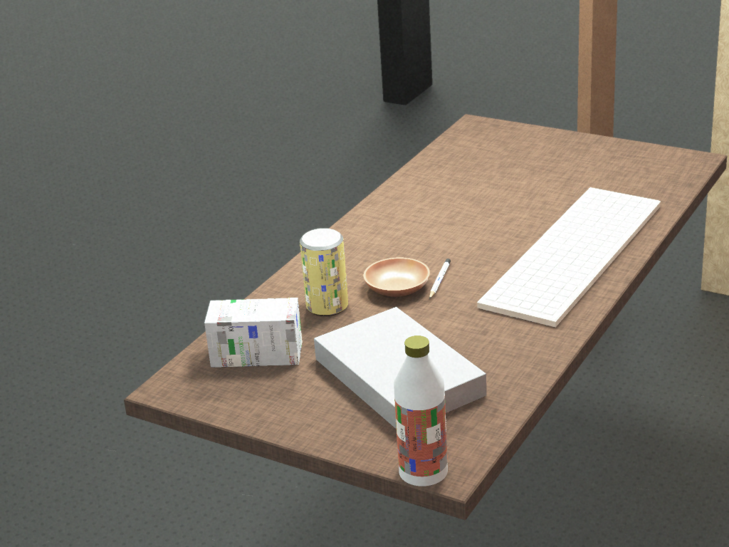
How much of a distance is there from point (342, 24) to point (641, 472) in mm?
3170

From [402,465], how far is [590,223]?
71.7cm

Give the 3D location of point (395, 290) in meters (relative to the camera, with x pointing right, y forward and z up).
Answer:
(0.048, 2.062, -0.027)

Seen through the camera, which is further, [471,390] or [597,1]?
[597,1]

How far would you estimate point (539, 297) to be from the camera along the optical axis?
2.037 meters

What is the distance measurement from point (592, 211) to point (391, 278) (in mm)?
383

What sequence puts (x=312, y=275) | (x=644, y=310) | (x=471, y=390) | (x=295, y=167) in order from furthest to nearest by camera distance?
(x=295, y=167), (x=644, y=310), (x=312, y=275), (x=471, y=390)

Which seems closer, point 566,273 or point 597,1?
point 566,273

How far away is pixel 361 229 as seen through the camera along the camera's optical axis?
7.553ft

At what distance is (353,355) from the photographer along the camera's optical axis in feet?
6.194

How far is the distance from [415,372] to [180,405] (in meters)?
0.415

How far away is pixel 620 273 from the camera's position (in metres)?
2.118

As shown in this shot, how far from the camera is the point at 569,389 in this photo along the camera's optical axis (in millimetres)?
3211

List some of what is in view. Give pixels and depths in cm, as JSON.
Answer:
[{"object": "box", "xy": [253, 332], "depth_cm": 192.0}]

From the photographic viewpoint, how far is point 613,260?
7.049 ft

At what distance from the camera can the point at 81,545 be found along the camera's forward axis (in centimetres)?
282.6

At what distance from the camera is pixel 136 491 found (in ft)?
9.756

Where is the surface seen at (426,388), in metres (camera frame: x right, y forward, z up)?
(0.075, 1.618, -0.139)
